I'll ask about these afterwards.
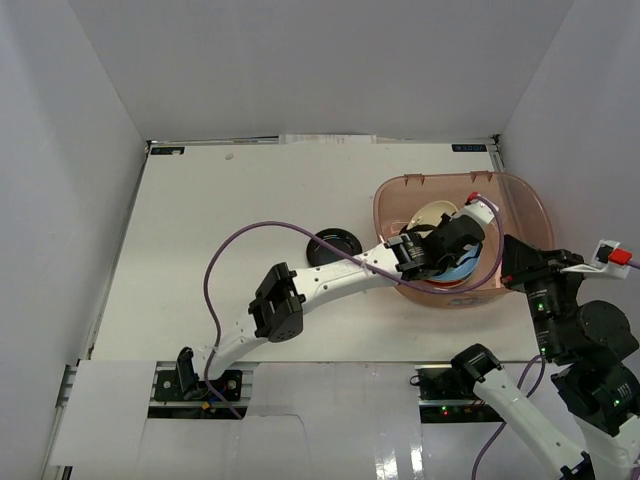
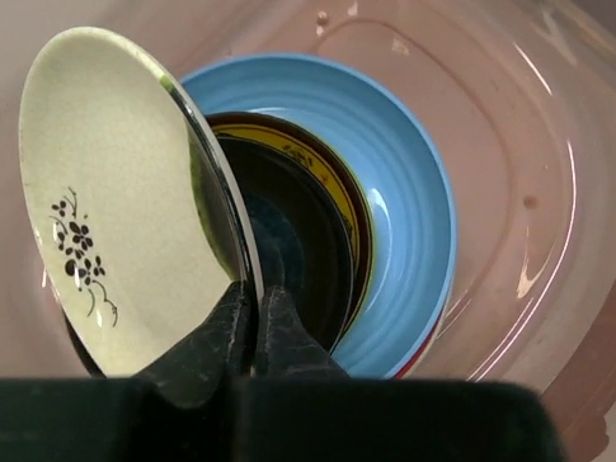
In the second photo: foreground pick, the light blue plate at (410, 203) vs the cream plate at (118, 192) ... the cream plate
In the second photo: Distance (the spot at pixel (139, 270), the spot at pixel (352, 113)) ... 15 centimeters
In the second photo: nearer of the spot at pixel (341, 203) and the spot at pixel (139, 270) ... the spot at pixel (139, 270)
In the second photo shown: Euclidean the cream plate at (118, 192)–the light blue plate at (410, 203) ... 15 centimeters
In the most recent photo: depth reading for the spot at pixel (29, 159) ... 19 centimeters
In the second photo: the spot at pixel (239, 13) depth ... 36 centimeters
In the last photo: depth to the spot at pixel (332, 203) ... 26 centimeters
